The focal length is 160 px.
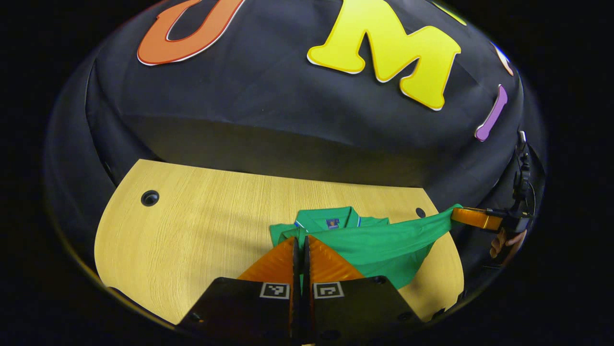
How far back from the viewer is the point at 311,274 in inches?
2.90

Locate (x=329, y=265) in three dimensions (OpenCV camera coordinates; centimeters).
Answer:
(1.5, 6.8, 8.3)

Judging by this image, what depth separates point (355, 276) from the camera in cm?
6.8

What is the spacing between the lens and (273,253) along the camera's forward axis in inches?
3.79

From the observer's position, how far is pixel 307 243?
0.382 ft

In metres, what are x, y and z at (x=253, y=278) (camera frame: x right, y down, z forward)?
(-0.030, 0.067, 0.064)

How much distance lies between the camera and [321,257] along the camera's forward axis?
94mm

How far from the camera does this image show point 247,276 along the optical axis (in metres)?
0.066

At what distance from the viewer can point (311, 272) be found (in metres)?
0.075

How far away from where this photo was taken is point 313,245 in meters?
0.114

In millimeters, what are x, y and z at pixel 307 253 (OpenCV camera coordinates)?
(1, 66, 99)

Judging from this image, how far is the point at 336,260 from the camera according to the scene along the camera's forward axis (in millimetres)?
88
